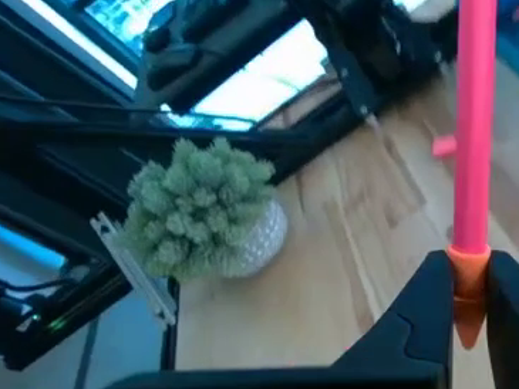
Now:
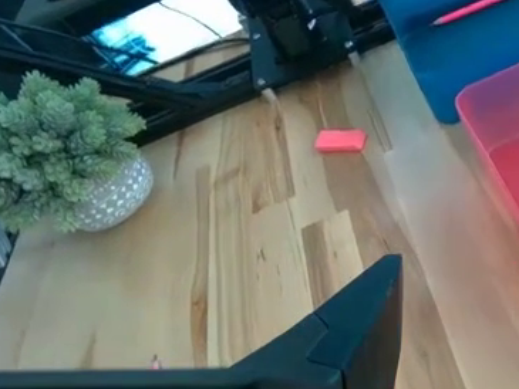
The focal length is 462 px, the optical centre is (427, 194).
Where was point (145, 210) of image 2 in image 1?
[286, 249]
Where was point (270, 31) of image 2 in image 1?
[362, 62]
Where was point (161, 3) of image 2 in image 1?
[244, 69]
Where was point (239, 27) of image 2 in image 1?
[322, 72]
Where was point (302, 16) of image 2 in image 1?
[388, 41]
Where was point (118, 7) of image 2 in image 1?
[206, 85]
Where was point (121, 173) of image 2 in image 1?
[264, 216]
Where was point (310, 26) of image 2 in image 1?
[397, 48]
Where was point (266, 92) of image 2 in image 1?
[369, 119]
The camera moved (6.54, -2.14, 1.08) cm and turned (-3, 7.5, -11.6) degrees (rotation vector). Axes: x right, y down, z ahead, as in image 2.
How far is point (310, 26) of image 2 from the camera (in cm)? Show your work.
Same point in image 1: (397, 48)
Lens distortion: small
Corrected for the turn = (397, 48) rotated by (3, -7.5, 11.6) degrees = (368, 10)
Parallax in x = 368 - 310 = 58 px
Pixels from centre = 368 - 427 = -59 px
Depth = (focal length * move right - pixels from centre * move ahead) / parallax = (462 * 6.54 - (-59) * 1.08) / 58 = (3021.48 - (-63.72)) / 58 = 3085.2 / 58 = 53.2 cm
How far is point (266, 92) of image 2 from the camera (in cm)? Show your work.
Same point in image 1: (369, 119)
Lens distortion: small
Corrected for the turn = (369, 119) rotated by (3, -7.5, 11.6) degrees = (325, 75)
Parallax in x = 325 - 266 = 59 px
Pixels from centre = 325 - 427 = -102 px
Depth = (focal length * move right - pixels from centre * move ahead) / parallax = (462 * 6.54 - (-102) * 1.08) / 59 = (3021.48 - (-110.16)) / 59 = 3131.64 / 59 = 53.1 cm
